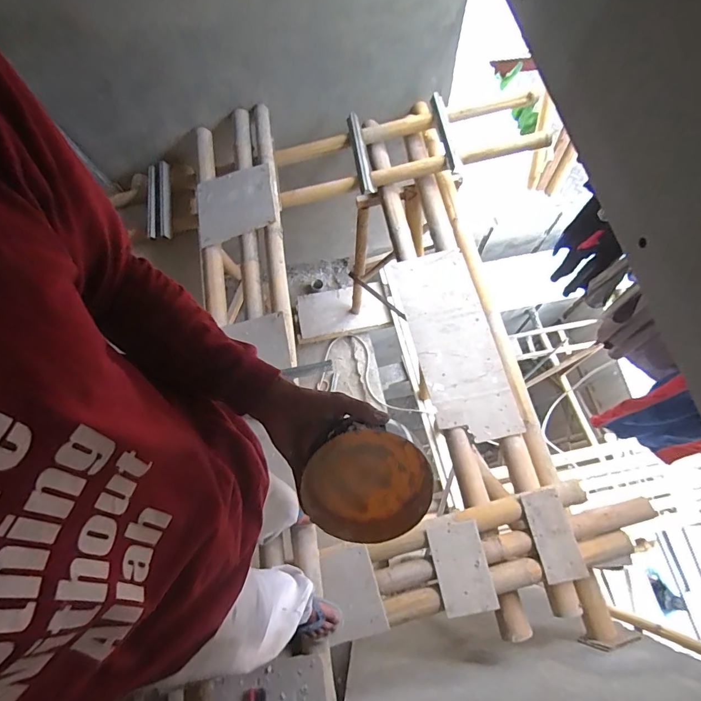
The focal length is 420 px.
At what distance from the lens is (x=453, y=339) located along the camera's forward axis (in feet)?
5.476

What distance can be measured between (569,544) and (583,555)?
6.0 cm

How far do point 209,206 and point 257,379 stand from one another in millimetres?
1679

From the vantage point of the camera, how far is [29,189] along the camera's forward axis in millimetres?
225

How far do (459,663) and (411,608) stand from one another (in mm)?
396

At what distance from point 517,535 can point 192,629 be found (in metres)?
1.189

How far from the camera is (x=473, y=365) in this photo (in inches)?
63.69

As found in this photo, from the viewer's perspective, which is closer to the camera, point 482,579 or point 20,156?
point 20,156

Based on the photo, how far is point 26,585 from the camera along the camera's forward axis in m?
0.221

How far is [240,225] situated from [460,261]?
0.929 metres

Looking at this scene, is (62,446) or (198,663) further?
(198,663)

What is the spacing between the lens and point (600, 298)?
163.4 centimetres

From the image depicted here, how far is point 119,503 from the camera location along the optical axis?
29.0 centimetres

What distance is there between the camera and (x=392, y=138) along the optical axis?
2089 millimetres

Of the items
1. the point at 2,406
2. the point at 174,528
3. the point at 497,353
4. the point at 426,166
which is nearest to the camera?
the point at 2,406

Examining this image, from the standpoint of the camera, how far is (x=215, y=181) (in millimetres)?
1960

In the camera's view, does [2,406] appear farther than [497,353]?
No

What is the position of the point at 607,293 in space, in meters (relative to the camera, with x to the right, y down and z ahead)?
(0.976, -0.215, 1.612)

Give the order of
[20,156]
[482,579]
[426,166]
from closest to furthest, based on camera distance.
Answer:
[20,156], [482,579], [426,166]

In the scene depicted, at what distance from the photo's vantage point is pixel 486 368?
160.7 cm

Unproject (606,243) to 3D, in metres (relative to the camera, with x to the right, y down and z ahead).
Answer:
(0.925, -0.387, 1.540)

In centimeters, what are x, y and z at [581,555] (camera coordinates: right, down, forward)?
(71.7, 63.5, 128.8)

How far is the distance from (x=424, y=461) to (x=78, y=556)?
1.121 ft
